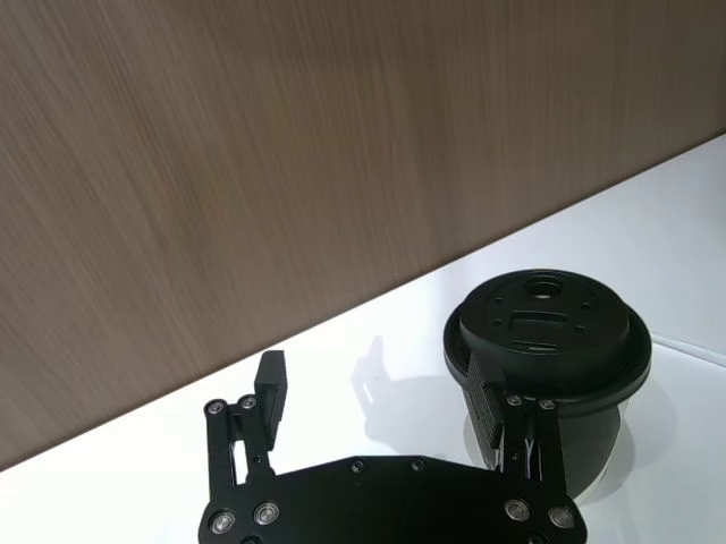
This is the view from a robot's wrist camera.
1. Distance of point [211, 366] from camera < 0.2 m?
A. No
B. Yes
A
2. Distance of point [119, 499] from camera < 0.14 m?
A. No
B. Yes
A
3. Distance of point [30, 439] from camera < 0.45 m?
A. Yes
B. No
A
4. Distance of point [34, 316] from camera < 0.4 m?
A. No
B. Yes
B
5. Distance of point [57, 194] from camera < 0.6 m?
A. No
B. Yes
B
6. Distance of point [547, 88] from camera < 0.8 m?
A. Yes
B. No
A
